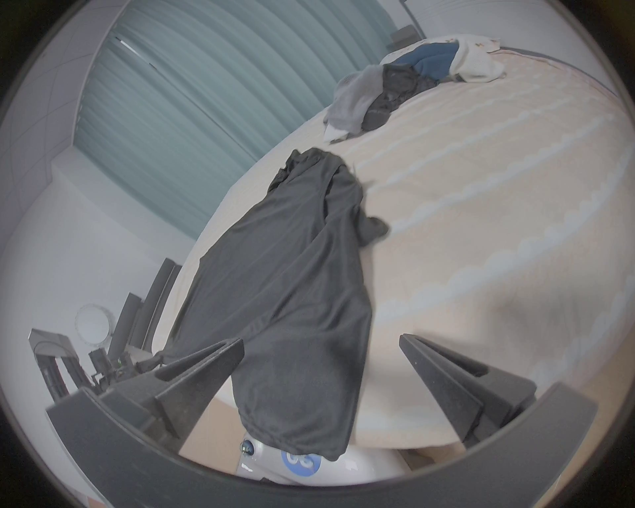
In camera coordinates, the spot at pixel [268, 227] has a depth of 32.5 cm.
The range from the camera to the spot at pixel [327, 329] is 13.7 cm.
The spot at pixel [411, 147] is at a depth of 20.2 cm.
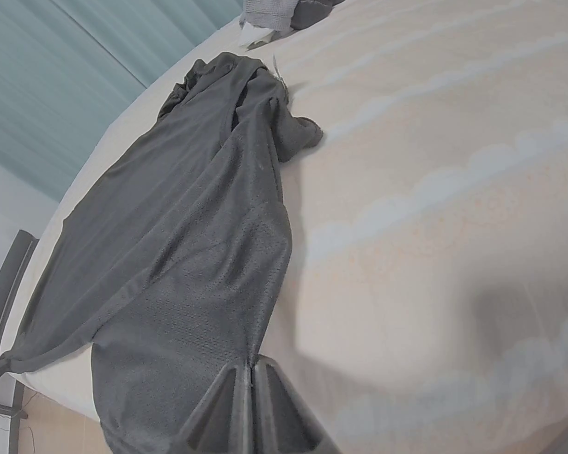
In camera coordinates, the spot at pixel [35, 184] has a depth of 162.7 cm.
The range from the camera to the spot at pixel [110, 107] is 137.2 cm.
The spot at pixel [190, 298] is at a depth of 11.9 cm.
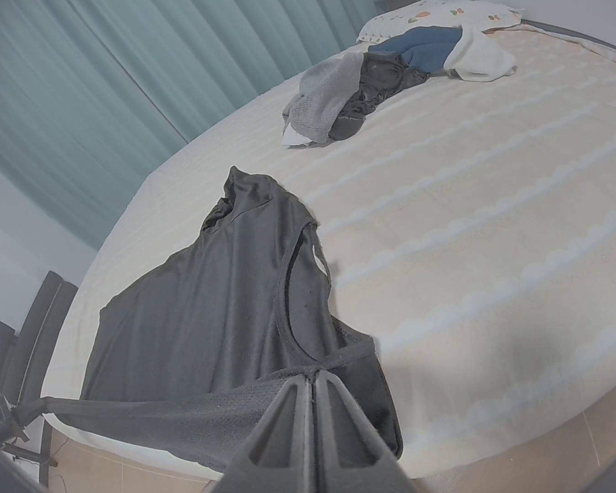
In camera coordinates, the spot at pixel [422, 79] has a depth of 42.1 cm.
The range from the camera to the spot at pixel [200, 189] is 62.3 cm.
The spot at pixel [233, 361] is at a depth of 22.6 cm.
